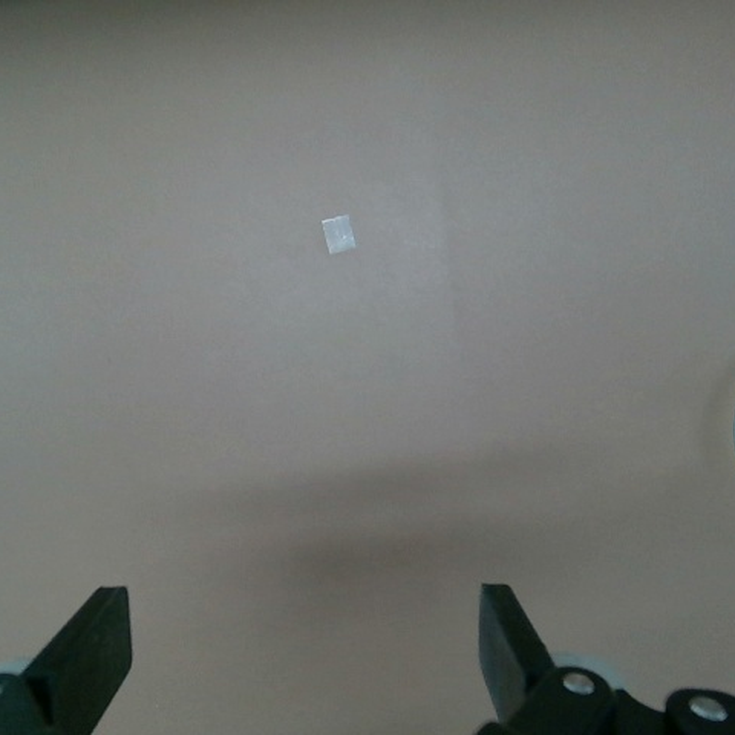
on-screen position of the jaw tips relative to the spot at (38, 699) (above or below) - above
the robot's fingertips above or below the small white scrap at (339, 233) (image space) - below
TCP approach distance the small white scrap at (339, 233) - 367 mm
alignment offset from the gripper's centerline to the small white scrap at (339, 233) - 7 mm right / 153 mm up
